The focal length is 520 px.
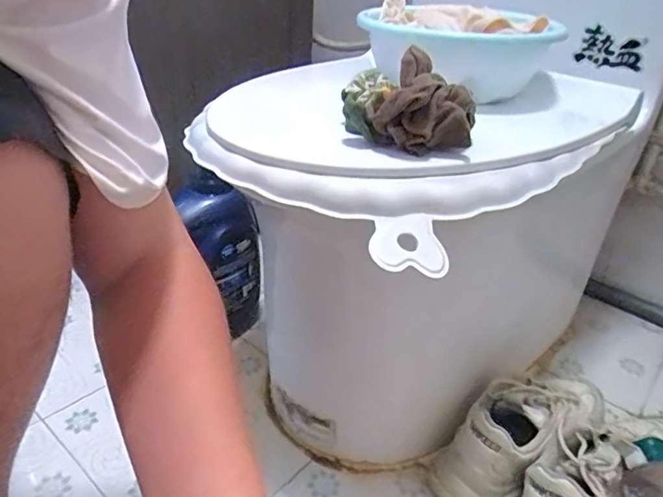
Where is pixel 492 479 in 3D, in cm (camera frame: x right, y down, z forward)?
(18.2, 26.0, 58.3)

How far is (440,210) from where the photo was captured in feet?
1.294

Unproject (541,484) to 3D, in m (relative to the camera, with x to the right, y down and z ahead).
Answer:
(0.212, 0.239, 0.523)

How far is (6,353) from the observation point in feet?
0.919

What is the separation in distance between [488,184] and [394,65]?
0.681 ft

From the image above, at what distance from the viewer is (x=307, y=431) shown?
0.665 meters

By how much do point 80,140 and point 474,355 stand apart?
0.593m

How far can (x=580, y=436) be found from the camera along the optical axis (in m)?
0.588

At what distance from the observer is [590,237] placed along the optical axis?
0.898 metres

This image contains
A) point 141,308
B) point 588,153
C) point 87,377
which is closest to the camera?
point 141,308

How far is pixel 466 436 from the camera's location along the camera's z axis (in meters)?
0.592

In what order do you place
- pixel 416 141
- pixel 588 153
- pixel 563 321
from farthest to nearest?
pixel 563 321 → pixel 588 153 → pixel 416 141

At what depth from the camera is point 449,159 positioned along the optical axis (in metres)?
0.412

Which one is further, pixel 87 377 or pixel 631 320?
pixel 631 320

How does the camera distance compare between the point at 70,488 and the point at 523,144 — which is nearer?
the point at 70,488

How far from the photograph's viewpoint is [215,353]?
1.054ft

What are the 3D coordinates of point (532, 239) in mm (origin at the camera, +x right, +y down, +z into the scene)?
(394, -18, 1014)

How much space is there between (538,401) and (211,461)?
493 millimetres

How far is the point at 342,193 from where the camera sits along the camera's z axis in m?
0.398

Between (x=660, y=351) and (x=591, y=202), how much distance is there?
0.324 metres

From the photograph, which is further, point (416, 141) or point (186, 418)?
point (416, 141)

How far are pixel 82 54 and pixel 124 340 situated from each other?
7.07 inches

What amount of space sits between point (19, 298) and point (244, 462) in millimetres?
145
